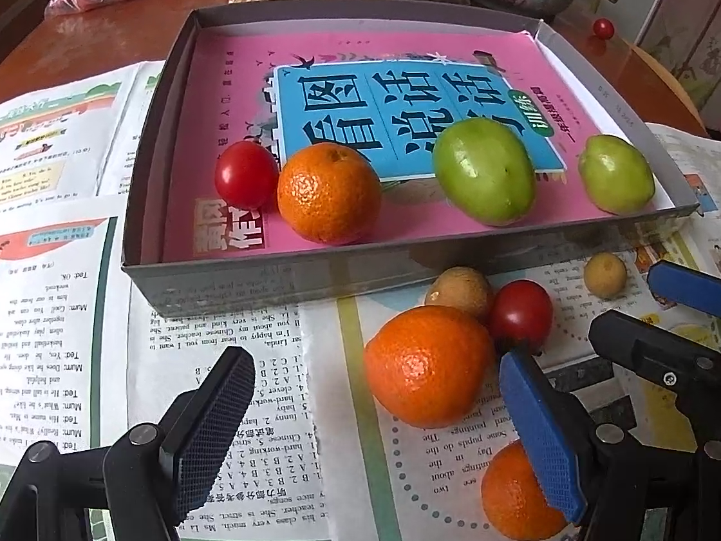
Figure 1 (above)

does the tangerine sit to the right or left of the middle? right
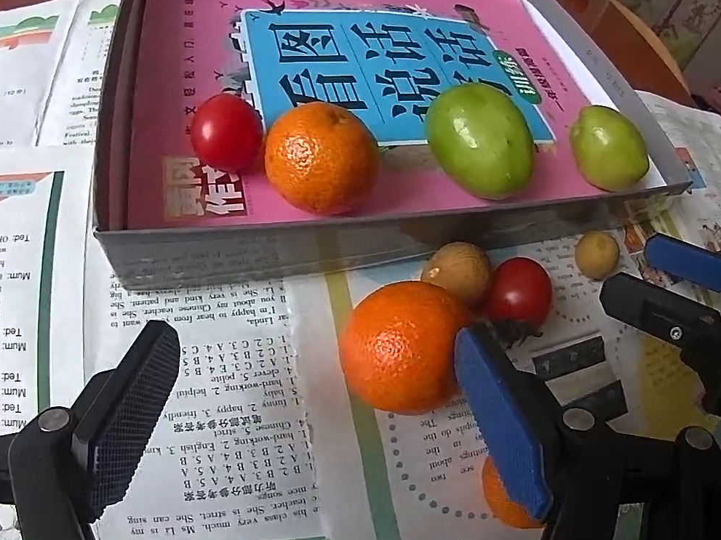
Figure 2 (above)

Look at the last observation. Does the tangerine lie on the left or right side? right
